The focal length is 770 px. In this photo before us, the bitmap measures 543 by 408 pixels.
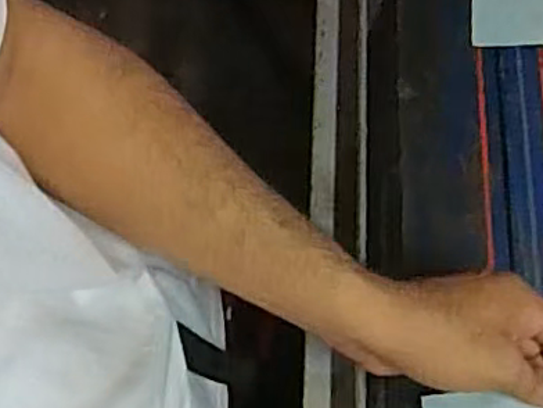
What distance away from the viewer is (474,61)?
57.0 centimetres

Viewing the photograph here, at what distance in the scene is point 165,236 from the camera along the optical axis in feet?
1.387

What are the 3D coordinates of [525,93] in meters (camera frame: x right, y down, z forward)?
(0.187, -0.081, 0.557)

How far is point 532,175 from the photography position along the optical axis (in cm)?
53.6

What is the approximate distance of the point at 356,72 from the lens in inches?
22.81

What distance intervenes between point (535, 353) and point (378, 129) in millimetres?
196

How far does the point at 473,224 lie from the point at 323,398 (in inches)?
6.16

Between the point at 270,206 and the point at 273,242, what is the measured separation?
0.066 feet

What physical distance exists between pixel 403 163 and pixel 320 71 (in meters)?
0.100

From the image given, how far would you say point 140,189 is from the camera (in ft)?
1.340

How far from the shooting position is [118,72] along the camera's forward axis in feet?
1.303

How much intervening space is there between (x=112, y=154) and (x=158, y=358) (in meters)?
0.118

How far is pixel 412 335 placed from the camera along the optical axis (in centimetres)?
40.6

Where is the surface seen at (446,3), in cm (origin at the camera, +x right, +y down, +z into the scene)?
(13.5, -15.4, 58.3)

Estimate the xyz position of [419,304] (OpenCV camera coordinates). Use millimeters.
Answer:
(79, 53, 410)

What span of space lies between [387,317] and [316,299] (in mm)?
38

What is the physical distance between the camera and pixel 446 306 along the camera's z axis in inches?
16.12

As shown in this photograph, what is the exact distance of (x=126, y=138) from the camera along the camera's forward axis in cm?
39.5
